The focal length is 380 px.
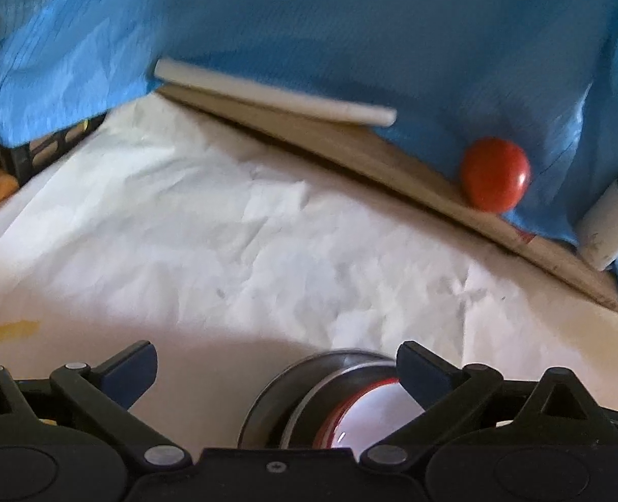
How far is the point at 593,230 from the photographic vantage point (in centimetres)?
35.1

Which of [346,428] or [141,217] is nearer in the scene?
[346,428]

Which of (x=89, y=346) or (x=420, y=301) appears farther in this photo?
(x=420, y=301)

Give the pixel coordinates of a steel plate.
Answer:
[280,387]

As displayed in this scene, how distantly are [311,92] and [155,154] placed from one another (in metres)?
0.168

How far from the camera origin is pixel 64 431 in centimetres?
5.7

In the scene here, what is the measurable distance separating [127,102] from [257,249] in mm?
193

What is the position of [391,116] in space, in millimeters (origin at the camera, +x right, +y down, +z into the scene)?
(85, -135, 366)

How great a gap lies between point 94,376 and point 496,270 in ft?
1.338

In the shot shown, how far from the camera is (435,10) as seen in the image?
286 mm

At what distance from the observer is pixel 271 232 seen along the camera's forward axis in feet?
1.115

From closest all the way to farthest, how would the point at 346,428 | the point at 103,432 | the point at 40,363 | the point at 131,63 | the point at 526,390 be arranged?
the point at 103,432, the point at 526,390, the point at 346,428, the point at 40,363, the point at 131,63

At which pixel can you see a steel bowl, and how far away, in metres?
(318, 400), 0.194 metres

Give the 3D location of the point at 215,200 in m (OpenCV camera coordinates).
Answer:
(-0.085, -0.046, 0.339)

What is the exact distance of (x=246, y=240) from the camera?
32.5 centimetres

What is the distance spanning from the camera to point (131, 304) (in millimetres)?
251

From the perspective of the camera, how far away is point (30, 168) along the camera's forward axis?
0.273 meters

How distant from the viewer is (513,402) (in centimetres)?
8.6

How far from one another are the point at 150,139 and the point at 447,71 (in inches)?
12.03

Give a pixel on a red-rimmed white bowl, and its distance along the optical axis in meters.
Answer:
(367, 423), 0.181 meters
